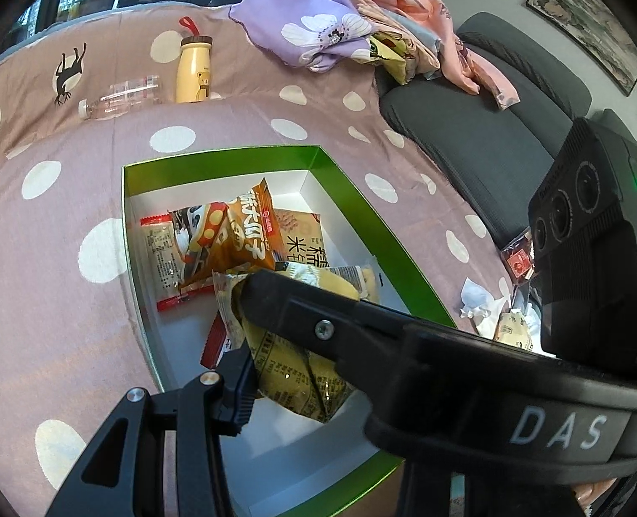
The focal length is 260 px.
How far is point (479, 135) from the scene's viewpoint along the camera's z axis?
0.538m

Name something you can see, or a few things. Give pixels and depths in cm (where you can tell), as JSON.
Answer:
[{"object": "green-rimmed white box", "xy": [215, 156], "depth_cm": 20.4}, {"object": "yellow bottle", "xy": [195, 70], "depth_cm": 33.1}, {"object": "orange seed packet", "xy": [245, 233], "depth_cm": 16.8}, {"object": "dark grey sofa", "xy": [483, 129], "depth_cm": 53.4}, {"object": "rice cracker packet", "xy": [304, 238], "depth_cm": 22.9}, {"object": "clear plastic bottle", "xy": [123, 98]}]

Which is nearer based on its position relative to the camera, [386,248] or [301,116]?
[386,248]

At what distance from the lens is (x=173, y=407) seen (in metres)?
0.063

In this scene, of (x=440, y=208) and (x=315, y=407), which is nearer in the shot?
(x=315, y=407)

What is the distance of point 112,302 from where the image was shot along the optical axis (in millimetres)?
159

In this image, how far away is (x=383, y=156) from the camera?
509mm

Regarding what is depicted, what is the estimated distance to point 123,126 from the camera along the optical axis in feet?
0.887

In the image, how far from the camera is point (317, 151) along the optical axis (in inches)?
10.45

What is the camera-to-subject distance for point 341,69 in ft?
1.728

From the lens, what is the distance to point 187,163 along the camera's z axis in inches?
7.53

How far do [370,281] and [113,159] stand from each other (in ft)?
1.089

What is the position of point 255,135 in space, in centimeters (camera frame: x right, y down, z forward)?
(-9.5, -18.8, 35.5)

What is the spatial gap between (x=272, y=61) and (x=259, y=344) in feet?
1.850

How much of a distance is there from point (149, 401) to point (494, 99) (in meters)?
0.885

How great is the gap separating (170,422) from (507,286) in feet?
2.008

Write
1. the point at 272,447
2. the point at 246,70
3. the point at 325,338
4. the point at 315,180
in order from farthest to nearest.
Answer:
the point at 246,70 → the point at 315,180 → the point at 272,447 → the point at 325,338

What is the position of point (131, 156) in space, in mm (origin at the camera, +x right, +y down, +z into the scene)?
(-236, -132, 246)
